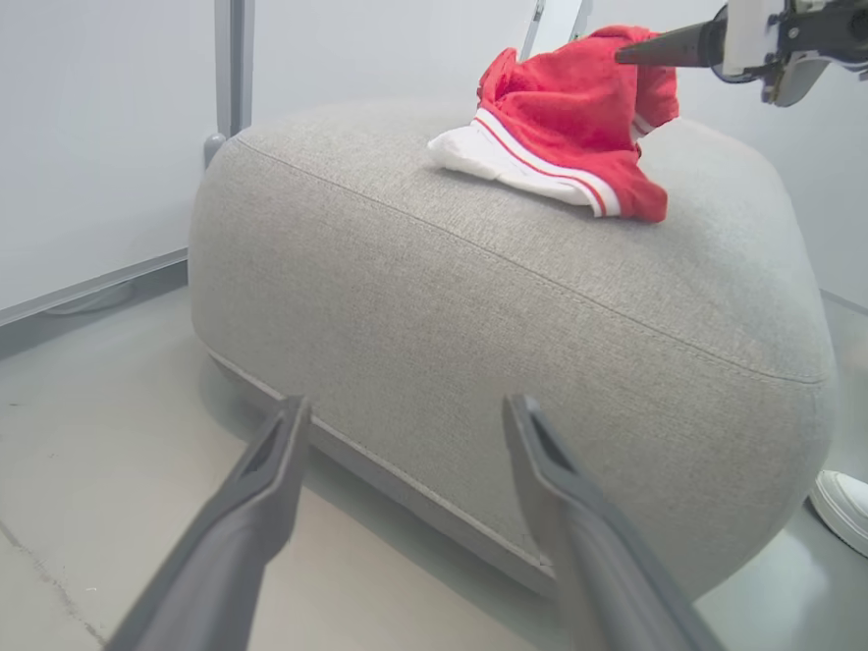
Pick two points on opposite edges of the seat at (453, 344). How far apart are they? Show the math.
Physical size ≈ 54.8 cm
Opposite edges: (194, 326), (837, 373)
Size in the image = √((837 - 194)² + (373 - 326)²) = 645 px
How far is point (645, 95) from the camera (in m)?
0.37
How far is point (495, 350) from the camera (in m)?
0.33
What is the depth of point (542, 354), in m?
0.31
